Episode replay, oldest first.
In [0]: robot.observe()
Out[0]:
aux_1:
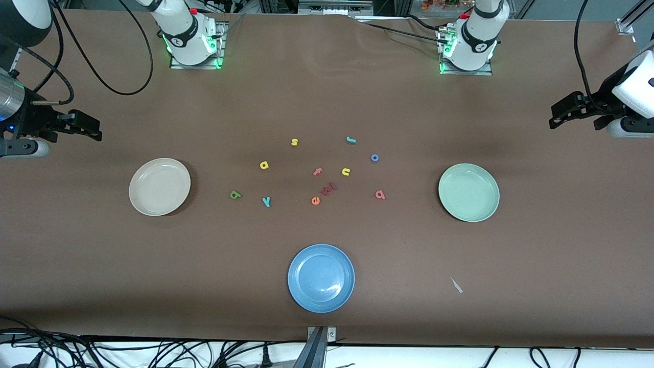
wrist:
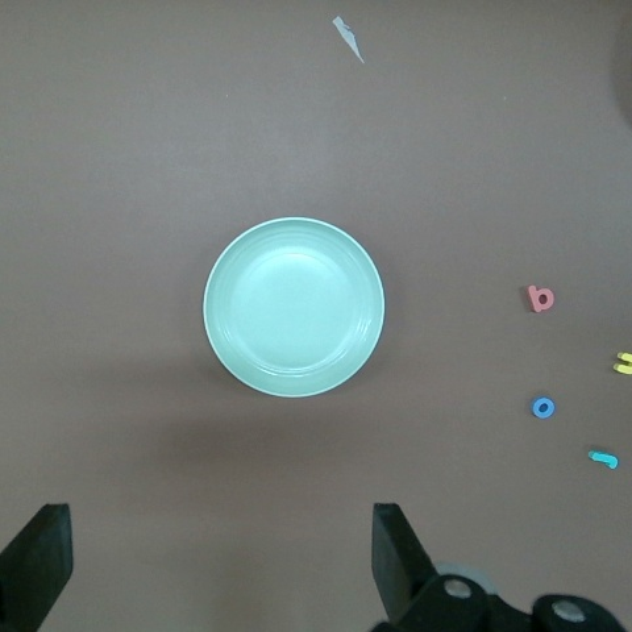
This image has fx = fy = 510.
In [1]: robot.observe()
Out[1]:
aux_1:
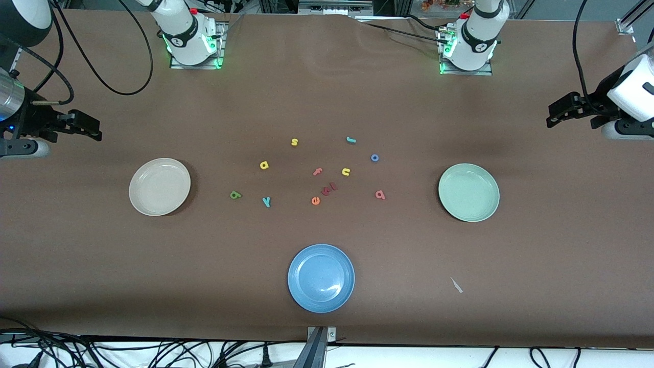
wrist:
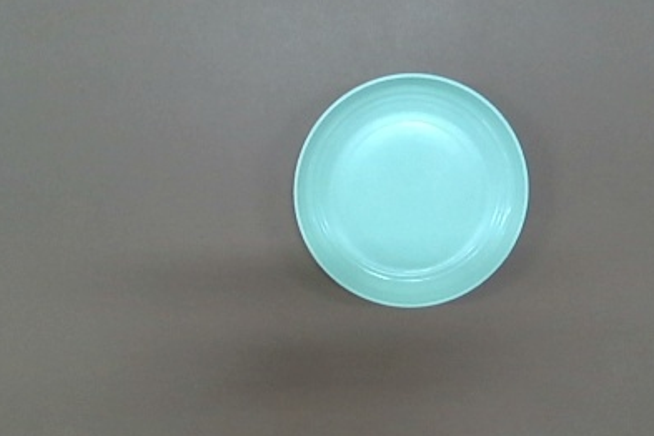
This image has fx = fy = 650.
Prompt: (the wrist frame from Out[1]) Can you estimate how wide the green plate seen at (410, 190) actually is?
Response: Maybe 19.8cm.

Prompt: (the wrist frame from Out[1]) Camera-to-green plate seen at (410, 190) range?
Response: Maybe 56.3cm.

